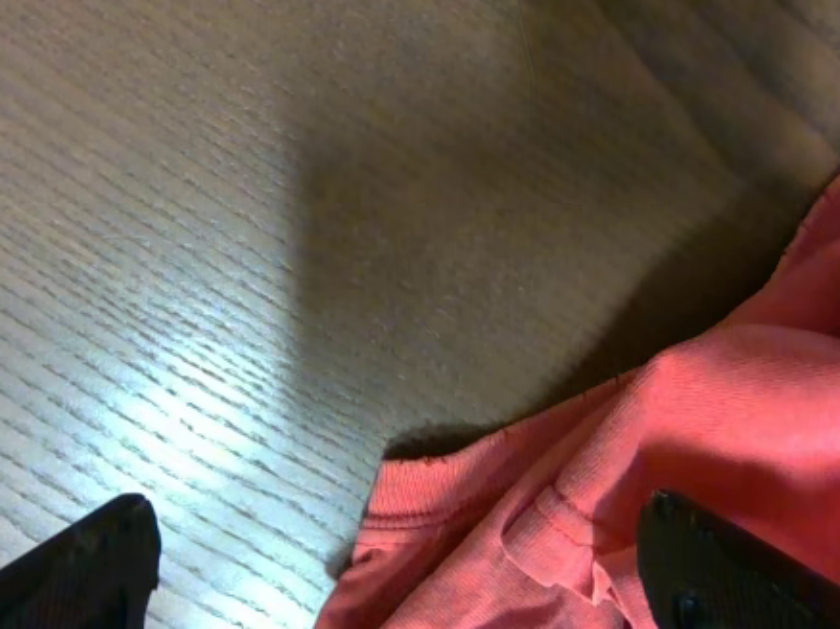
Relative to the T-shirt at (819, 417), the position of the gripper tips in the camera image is lower.
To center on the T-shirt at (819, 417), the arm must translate right.
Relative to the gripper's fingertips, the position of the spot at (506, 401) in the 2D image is higher.
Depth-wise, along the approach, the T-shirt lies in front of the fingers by 3.6 centimeters.
